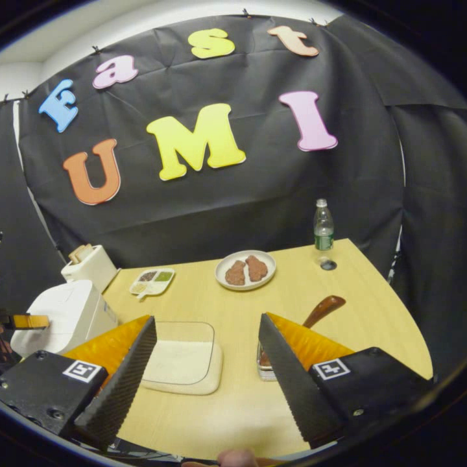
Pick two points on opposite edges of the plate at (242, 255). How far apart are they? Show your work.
True span: about 20.3 cm
Edge pixels: (215, 270), (275, 270)
Span in the image = 275 - 215 = 60 px
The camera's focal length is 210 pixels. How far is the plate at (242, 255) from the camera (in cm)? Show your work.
Distance from the camera = focal length * true span / span in the image = 210 * 20.3 / 60 = 71.0 cm
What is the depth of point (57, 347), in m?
0.266
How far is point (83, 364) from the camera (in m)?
0.064
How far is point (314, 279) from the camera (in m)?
0.540
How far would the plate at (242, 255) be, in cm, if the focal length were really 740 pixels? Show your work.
Distance from the camera = focal length * true span / span in the image = 740 * 20.3 / 60 = 250.4 cm
